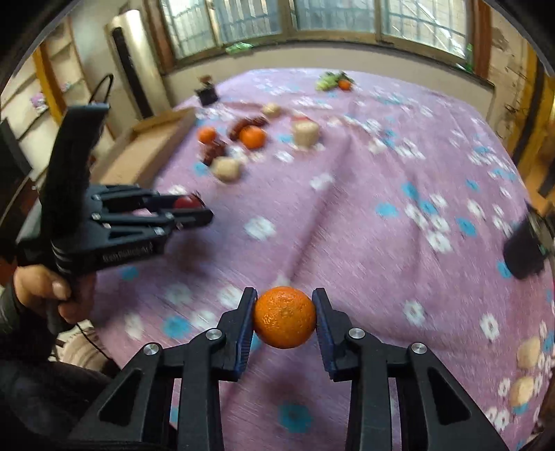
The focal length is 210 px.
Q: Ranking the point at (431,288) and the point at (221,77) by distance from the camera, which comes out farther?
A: point at (221,77)
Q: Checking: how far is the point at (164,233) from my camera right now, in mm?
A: 136
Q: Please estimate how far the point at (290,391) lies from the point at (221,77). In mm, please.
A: 1978
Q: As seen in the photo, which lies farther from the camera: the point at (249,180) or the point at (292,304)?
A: point at (249,180)
